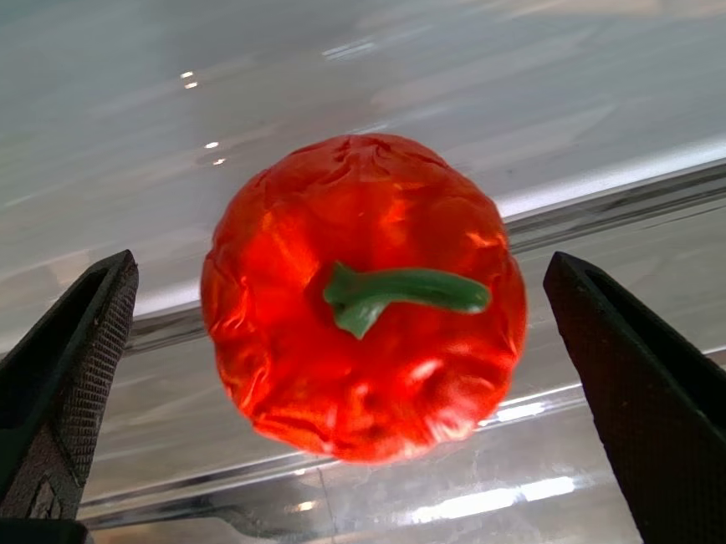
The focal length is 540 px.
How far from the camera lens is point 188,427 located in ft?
0.670

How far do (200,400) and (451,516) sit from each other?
11.7cm

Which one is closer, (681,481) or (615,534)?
(681,481)

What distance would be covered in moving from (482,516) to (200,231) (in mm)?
166

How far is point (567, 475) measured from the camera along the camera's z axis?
22.7cm

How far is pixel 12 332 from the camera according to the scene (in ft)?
0.611

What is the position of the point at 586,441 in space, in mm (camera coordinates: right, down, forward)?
(90, 69, 227)

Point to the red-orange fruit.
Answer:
(364, 299)

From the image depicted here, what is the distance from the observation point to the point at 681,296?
214mm

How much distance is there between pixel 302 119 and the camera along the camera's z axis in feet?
0.609

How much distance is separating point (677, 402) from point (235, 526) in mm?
189

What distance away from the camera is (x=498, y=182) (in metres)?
0.191

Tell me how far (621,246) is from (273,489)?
0.166 meters

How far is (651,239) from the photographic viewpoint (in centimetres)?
21.4

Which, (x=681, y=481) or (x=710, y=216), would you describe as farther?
(x=710, y=216)

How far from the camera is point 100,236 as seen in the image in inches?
7.22

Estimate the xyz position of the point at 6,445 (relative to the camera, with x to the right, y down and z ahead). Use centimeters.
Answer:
(-4.6, 2.2, 6.3)
